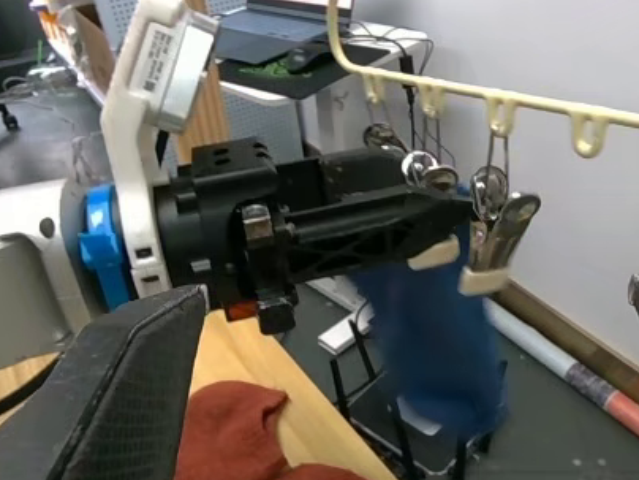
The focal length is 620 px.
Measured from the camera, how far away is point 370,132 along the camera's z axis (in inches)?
10.47

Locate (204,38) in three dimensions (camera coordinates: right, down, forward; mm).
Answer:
(-37, -65, 203)

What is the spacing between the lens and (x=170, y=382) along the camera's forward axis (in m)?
0.088

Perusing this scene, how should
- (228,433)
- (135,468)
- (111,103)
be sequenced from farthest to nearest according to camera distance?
(228,433), (111,103), (135,468)

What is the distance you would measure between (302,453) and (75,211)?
0.252 meters

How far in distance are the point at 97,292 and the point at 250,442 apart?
226 millimetres

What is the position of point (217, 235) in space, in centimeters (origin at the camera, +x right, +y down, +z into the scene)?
(-3.4, -0.2, 21.3)

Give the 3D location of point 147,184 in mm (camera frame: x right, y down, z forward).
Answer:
(-57, -19, 212)

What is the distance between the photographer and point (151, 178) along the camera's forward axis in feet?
0.705

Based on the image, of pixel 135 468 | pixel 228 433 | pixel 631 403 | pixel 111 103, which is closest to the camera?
pixel 135 468

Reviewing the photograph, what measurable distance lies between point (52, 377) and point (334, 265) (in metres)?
0.155

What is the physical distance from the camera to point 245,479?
393 mm

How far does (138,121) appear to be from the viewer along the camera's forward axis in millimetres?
202

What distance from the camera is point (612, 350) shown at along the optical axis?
113.8cm

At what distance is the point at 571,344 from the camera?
1225 millimetres

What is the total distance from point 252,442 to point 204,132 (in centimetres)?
26.9

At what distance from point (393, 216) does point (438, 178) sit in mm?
26

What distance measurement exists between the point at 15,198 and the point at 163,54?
71mm

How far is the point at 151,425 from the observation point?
0.080m

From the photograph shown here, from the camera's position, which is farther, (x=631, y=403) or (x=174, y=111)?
(x=631, y=403)

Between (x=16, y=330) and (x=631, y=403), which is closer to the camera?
(x=16, y=330)

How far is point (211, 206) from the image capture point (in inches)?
8.36

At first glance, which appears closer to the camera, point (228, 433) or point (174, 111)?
point (174, 111)
